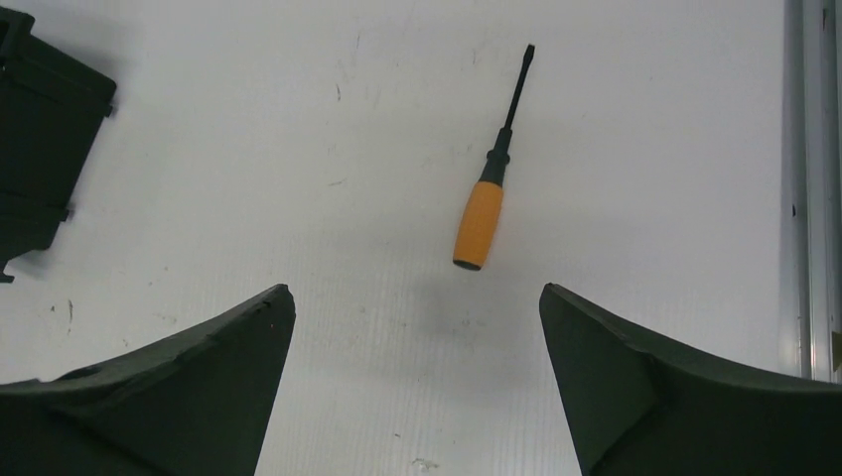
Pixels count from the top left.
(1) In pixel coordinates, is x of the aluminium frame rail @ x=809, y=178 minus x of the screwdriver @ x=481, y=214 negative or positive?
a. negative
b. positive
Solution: b. positive
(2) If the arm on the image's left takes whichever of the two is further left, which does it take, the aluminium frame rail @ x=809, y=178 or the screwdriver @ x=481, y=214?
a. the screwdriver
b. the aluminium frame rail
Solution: a. the screwdriver
